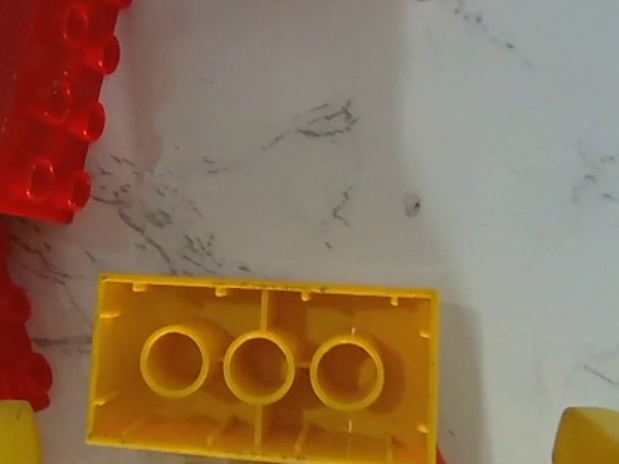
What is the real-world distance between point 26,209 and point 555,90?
0.373 ft

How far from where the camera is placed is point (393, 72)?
0.13m

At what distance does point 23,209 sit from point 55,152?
0.01 m

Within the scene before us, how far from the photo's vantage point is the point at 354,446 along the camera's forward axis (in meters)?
0.10

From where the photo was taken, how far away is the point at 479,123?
0.421ft

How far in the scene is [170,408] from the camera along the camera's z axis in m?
0.11

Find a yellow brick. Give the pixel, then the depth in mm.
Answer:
(266, 369), 111 mm

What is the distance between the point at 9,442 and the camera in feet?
0.28

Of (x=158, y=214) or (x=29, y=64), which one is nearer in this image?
(x=29, y=64)

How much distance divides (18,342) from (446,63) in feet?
0.37

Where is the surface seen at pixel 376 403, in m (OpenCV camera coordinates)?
(0.012, 0.031, 0.107)

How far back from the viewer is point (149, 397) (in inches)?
4.40

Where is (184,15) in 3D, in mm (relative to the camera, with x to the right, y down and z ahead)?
(-30, -52, 137)

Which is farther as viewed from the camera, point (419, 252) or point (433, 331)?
point (419, 252)

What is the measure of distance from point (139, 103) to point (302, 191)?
0.146ft

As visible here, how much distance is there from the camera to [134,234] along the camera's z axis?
5.31 inches

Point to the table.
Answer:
[592, 145]

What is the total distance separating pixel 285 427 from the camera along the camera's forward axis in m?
0.11

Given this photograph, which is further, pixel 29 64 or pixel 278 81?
pixel 278 81
